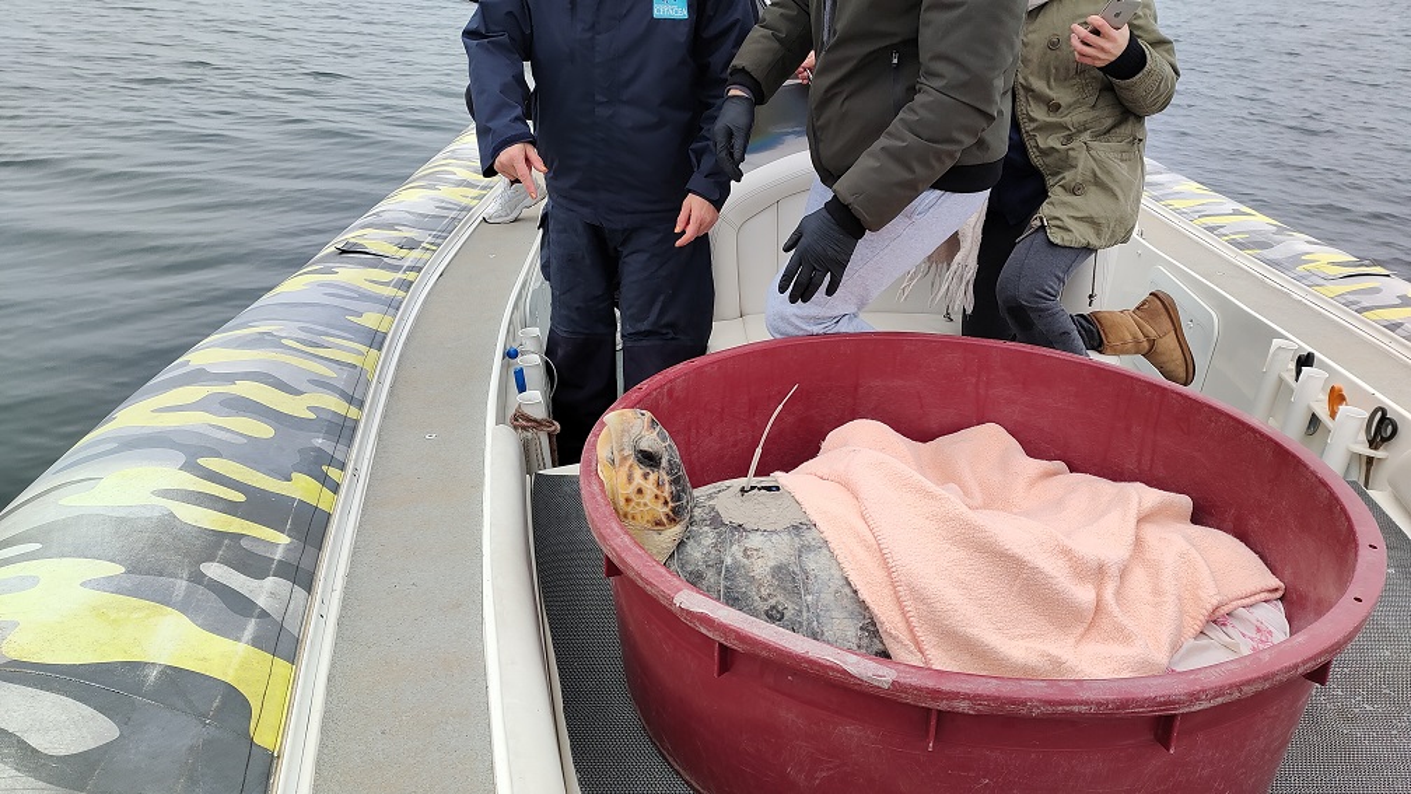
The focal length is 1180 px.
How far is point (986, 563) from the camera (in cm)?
163.5
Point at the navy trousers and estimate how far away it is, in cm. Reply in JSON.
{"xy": [641, 301], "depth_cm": 249.2}
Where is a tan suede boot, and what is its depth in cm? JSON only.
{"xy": [1149, 336], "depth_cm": 234.7}
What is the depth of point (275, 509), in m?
1.730
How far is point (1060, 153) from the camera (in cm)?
217.7
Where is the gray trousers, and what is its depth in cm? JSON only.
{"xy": [872, 265], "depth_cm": 202.0}
